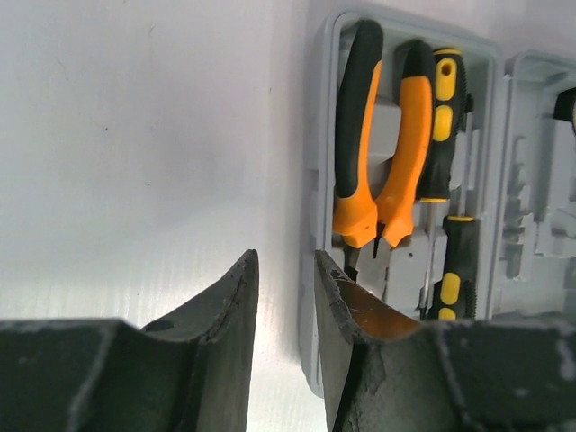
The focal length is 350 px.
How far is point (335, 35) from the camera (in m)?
0.169
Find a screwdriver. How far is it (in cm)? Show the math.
Position in the image: (433, 191)
Edge pixels: (419, 313), (453, 49)
Apparent span = √((453 - 419)² + (313 - 49)²) = 266 px
Real span ≈ 15.4 cm
Depth = focal length · real span / apparent span = 350 · 15.4 / 266 = 20.3 cm
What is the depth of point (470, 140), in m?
0.213
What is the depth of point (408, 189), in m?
0.189
